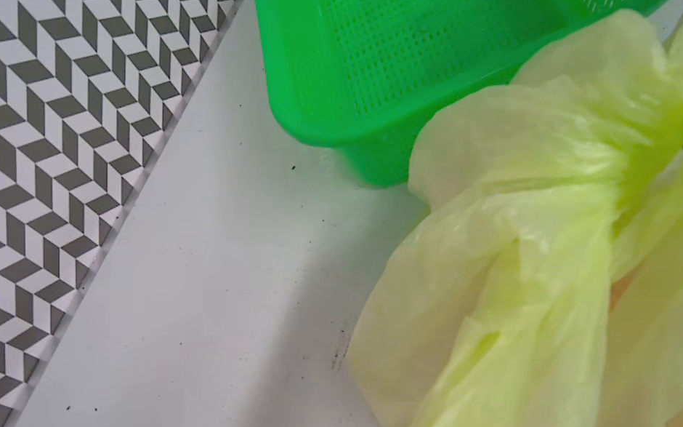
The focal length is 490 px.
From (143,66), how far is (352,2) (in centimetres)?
22.7

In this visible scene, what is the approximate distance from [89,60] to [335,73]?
0.24 metres

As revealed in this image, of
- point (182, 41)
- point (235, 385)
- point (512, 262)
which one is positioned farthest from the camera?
point (182, 41)

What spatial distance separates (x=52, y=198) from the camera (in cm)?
45.3

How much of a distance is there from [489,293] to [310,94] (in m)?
0.30

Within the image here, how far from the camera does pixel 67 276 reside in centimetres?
47.1

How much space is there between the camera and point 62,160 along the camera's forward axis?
0.46 m

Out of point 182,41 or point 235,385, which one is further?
point 182,41

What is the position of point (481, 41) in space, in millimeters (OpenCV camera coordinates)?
(113, -129, 444)

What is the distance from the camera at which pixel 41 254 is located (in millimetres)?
448

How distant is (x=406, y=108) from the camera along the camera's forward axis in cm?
31.9

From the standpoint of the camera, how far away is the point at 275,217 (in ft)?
1.40

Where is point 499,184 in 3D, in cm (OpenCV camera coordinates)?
(3.9, -0.6, 13.1)

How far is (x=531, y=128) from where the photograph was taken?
5.16 inches

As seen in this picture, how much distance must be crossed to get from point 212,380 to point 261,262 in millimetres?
99

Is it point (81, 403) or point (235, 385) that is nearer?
point (235, 385)

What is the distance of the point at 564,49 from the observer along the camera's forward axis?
14.0cm

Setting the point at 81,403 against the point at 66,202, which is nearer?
the point at 81,403

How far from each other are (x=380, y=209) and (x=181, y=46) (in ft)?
1.07

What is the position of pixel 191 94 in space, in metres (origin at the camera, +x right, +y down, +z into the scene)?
(-0.172, -0.124, 0.569)

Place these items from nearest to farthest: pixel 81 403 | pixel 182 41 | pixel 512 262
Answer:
pixel 512 262
pixel 81 403
pixel 182 41

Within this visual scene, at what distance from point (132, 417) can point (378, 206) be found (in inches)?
10.15

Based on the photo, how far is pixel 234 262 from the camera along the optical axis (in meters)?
0.41
